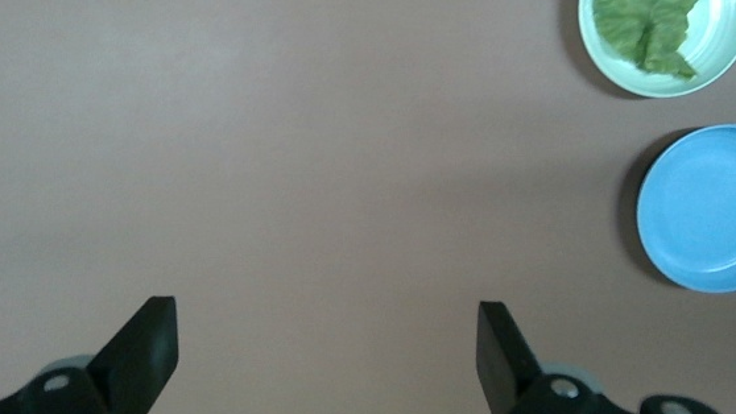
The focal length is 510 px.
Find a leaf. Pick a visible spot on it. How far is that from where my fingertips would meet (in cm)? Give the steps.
Where the fingertips would meet: pixel (328, 325), depth ≈ 16.4 cm
Leaf: pixel (641, 8), depth ≈ 56.6 cm
Ahead = object depth − fingertip depth = 56.6 − 16.4 = 40.2 cm
Right of the fingertips ≈ 32.4 cm
Down from the fingertips ≈ -20.0 cm
Straight-line distance = √(ahead² + right² + down²) = √(40.2² + 32.4² + (-20.0)²) = 55.4 cm
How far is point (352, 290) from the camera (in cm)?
61.2
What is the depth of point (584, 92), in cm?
59.7
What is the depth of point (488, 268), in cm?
61.2
